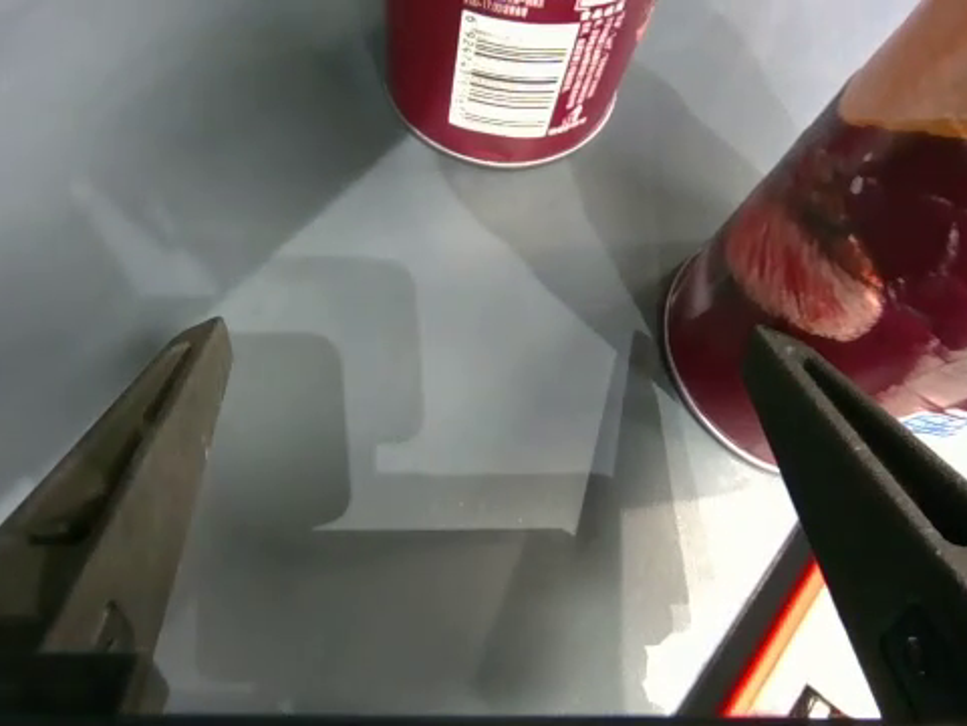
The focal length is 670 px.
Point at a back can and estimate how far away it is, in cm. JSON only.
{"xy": [512, 73], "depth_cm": 14.8}
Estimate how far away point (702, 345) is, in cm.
14.7
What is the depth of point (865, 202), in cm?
9.7
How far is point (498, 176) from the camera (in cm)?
18.4
